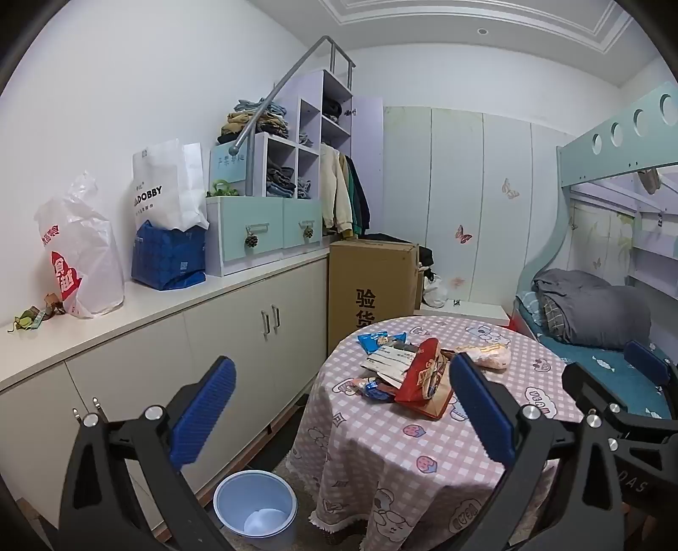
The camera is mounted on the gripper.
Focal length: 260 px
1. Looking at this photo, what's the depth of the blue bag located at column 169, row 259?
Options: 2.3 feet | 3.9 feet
2.3 feet
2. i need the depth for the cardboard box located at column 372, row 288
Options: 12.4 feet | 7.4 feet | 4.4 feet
4.4 feet
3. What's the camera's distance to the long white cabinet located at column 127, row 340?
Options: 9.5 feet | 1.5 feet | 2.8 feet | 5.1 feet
1.5 feet
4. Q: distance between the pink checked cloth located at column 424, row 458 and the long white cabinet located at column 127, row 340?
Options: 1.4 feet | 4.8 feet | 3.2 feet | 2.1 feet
2.1 feet
